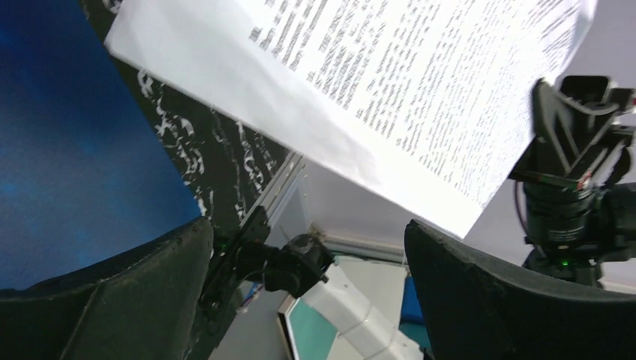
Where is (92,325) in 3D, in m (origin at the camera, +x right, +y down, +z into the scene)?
(-0.047, 0.030, 0.068)

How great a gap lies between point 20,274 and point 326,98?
0.278 metres

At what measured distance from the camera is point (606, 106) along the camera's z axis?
29.5 centimetres

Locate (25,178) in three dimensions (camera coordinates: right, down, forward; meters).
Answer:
(-0.216, -0.003, 0.241)

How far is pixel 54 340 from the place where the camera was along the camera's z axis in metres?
0.059

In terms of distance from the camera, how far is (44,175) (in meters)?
0.253

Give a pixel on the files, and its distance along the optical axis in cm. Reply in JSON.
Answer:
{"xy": [391, 83], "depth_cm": 14.4}

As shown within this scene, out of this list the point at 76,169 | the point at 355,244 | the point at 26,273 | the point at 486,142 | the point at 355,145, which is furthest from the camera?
the point at 355,244

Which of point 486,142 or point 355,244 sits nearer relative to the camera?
point 486,142

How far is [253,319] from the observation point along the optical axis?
23.98 inches

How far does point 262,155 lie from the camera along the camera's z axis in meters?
0.577

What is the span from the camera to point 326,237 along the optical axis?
2.850 feet

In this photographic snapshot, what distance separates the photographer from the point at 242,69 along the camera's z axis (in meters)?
0.102

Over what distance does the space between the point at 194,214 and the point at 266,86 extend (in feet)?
1.156

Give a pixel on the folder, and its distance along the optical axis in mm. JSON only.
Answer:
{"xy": [67, 151], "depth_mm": 267}

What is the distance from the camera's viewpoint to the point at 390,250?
2.651 feet

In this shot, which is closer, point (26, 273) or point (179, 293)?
point (179, 293)

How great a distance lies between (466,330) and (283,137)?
0.278 ft

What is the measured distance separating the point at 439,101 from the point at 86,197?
0.299 meters
